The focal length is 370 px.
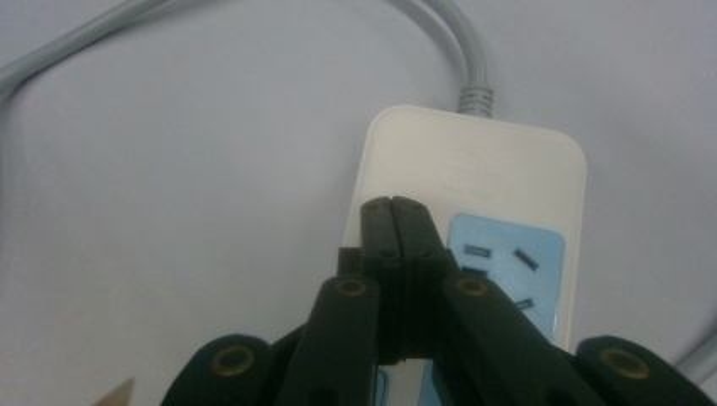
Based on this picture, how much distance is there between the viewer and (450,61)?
0.158 m

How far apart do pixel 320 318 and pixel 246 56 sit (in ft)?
0.458

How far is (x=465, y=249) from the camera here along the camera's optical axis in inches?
4.41

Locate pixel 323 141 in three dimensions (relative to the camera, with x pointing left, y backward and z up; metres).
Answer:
(0.014, -0.154, 0.026)

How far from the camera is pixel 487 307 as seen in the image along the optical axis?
0.066 metres

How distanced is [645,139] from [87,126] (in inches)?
9.28

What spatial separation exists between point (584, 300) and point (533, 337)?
9.6cm

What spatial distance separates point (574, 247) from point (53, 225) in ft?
0.648

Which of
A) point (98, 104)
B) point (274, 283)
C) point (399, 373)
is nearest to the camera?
point (399, 373)

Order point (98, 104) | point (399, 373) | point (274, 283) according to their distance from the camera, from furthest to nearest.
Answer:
1. point (98, 104)
2. point (274, 283)
3. point (399, 373)

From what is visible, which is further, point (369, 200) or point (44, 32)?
point (44, 32)

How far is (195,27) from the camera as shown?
0.169 metres

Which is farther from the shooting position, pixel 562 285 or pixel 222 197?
pixel 222 197

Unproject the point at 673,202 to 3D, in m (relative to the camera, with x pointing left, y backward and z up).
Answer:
(-0.121, -0.140, 0.000)

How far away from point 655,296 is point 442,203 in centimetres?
9.1

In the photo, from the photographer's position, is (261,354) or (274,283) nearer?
(261,354)

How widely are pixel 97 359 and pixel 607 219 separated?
0.204 metres

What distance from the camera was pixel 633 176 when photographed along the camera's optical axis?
143mm

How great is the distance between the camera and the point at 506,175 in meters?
0.117

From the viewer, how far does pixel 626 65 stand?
0.153 meters

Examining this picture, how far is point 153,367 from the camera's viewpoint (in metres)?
0.139

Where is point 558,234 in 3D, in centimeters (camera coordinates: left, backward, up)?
(-6.1, -11.1, -1.0)

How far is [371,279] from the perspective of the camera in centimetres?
7.5
